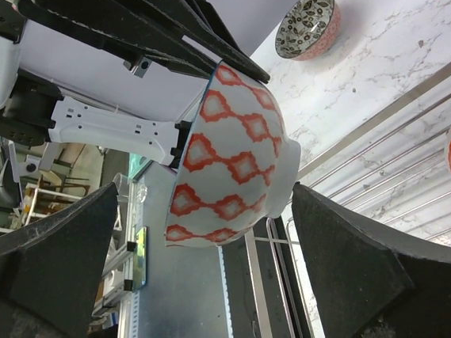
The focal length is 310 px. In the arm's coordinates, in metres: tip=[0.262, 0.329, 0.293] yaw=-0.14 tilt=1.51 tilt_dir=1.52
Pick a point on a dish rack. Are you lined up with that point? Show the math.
Dish rack: pixel (391, 176)
Going straight down, the gripper lands at: (203, 191)
Gap right in the image ≈ -0.010 m, after correcting for the viewing angle (in raw pixels, the point is right of the landing spot)
Gap up in the image ≈ 0.108 m
Image right, in the arm's axes = (cos(yaw), sin(yaw)) = (cos(-0.14), sin(-0.14)) = (0.990, -0.140)
Image up, in the arm's axes = (-sin(yaw), cos(yaw)) = (0.140, 0.990)
Move = gap right × image right + gap up × image up = -0.010 × (0.990, -0.140) + 0.108 × (0.140, 0.990) = (0.005, 0.108) m
New position = tip + move = (0.262, 0.329) + (0.005, 0.108) = (0.267, 0.437) m
Distance to move = √(0.005² + 0.108²) = 0.108 m
Lined up (within 0.02 m)? 0.108 ≥ 0.02, so no
